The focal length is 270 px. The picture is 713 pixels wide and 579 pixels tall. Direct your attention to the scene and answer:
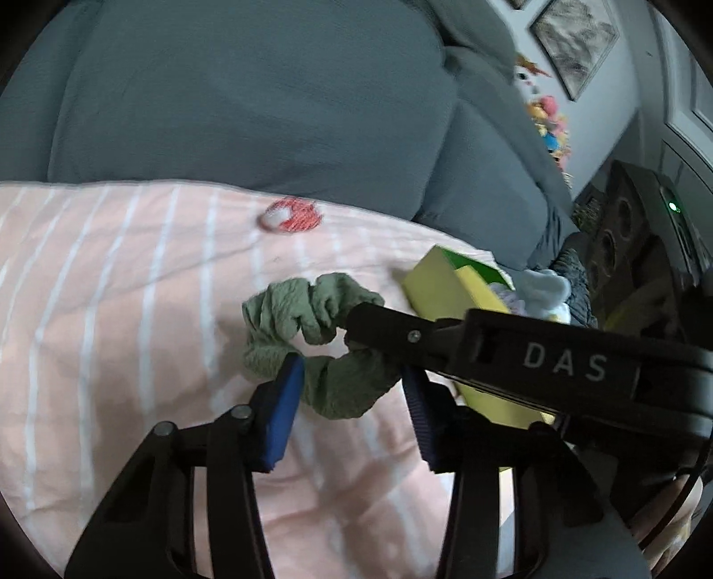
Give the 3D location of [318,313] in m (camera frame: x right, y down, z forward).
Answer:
(-0.020, 0.011, 0.143)

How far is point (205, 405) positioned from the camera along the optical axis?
153mm

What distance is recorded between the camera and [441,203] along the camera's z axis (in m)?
0.56

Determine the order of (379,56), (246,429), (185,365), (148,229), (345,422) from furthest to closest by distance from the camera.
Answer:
(379,56) > (148,229) > (345,422) > (185,365) > (246,429)

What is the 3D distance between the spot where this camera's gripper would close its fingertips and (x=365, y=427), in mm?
99

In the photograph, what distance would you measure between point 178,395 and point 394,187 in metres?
0.45

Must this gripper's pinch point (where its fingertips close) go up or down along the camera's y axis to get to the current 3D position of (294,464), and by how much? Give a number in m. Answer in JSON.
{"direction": "down", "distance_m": 0.081}

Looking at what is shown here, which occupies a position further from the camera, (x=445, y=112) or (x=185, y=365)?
(x=445, y=112)

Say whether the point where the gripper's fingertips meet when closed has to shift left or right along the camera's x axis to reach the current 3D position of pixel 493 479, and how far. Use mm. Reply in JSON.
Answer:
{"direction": "right", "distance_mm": 35}

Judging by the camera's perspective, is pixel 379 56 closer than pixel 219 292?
No

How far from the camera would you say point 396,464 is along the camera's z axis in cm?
18.3

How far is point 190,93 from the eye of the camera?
0.708 feet

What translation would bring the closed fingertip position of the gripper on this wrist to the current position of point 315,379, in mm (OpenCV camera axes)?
(-21, 12, 8)

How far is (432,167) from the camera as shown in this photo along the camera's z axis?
1.634 ft

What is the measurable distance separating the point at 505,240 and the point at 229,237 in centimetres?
75.3

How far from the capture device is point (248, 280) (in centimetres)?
24.5

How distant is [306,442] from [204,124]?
353 mm

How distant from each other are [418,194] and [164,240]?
456 mm

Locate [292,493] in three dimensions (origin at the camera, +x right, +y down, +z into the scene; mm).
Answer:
(-41, 130, 137)

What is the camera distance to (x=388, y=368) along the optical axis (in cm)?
12.2

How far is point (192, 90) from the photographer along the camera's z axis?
215mm

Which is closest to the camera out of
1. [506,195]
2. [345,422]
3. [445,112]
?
[345,422]

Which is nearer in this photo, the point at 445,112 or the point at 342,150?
the point at 342,150

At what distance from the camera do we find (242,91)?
0.24 meters

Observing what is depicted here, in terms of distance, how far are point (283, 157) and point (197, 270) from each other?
195 millimetres

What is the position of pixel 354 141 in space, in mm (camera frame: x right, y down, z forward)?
(-2, -219, 356)

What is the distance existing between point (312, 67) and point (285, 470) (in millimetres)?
425
